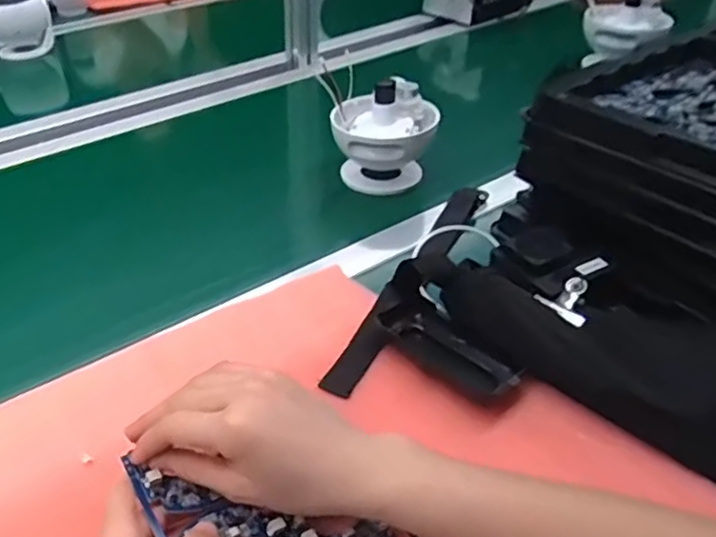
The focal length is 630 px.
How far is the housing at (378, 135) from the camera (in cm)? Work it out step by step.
Edge pixels: (386, 77), (386, 195)
Real span ≈ 13.5 cm
Apparent span = 195 − 77 = 118 px
Distance = focal length × real span ÷ apparent span = 630 × 13.5 ÷ 118 = 72.1 cm
